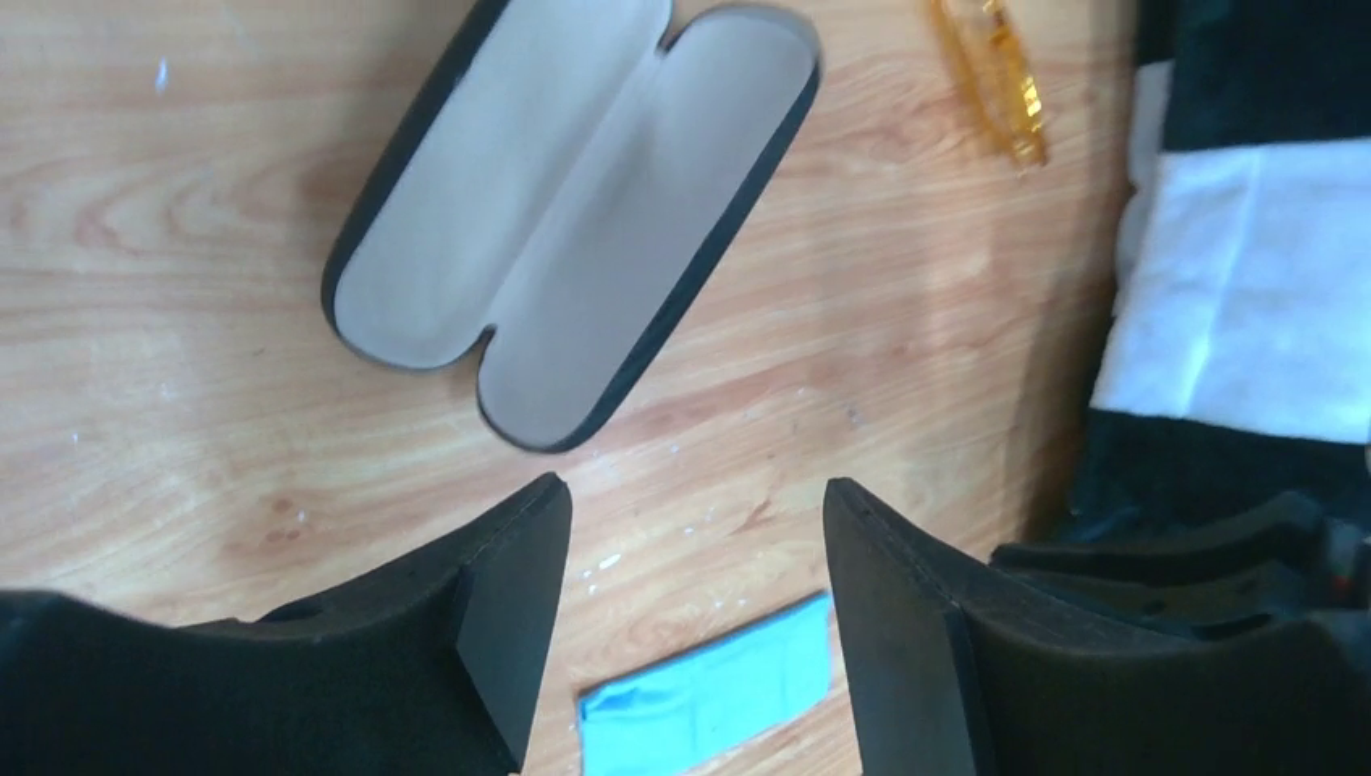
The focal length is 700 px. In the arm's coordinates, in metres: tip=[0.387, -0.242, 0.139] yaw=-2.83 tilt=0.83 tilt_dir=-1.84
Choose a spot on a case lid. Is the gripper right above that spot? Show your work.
Case lid: pixel (587, 146)
Spot straight below the gripper: (532, 385)
Error right in the picture ≈ 0.022 m
Error up in the picture ≈ 0.082 m
Picture right, in the arm's axes = (cos(yaw), sin(yaw)) = (cos(-2.83), sin(-2.83)) = (-0.952, -0.307)
Picture up, in the arm's axes = (-sin(yaw), cos(yaw)) = (0.307, -0.952)
Move = error right * picture right + error up * picture up = 0.022 * (-0.952, -0.307) + 0.082 * (0.307, -0.952) = (0.004, -0.085) m
Goal = tip + move = (0.387, -0.242) + (0.004, -0.085) = (0.391, -0.327) m
Distance to move = sqrt(0.004^2 + (-0.085)^2) = 0.085 m
Lined up (within 0.02 m)? 0.085 >= 0.02, so no
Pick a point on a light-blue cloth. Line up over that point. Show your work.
Light-blue cloth: pixel (683, 710)
Spot straight below the gripper: (532, 385)
Error right in the picture ≈ 0.074 m
Error up in the picture ≈ -0.170 m
Picture right, in the arm's axes = (cos(yaw), sin(yaw)) = (cos(-2.83), sin(-2.83)) = (-0.952, -0.307)
Picture up, in the arm's axes = (-sin(yaw), cos(yaw)) = (0.307, -0.952)
Move = error right * picture right + error up * picture up = 0.074 * (-0.952, -0.307) + (-0.170) * (0.307, -0.952) = (-0.123, 0.139) m
Goal = tip + move = (0.387, -0.242) + (-0.123, 0.139) = (0.264, -0.103) m
Distance to move = sqrt((-0.123)^2 + 0.139^2) = 0.186 m
Lined up to begin with (within 0.02 m)? 0.186 >= 0.02, so no
